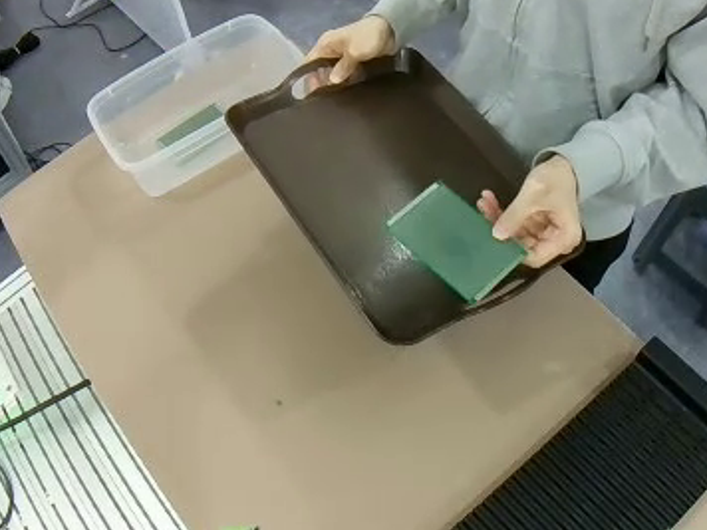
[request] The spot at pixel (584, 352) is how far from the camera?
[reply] Roughly 87.4 centimeters from the viewpoint.
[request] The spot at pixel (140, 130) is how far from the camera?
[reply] Roughly 117.2 centimeters from the viewpoint.
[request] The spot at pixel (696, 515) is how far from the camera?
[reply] Roughly 73.3 centimeters from the viewpoint.
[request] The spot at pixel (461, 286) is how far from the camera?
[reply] Roughly 69.9 centimeters from the viewpoint.
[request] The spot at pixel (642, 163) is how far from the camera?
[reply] Roughly 72.0 centimeters from the viewpoint.
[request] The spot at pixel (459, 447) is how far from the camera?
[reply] Roughly 82.2 centimeters from the viewpoint.
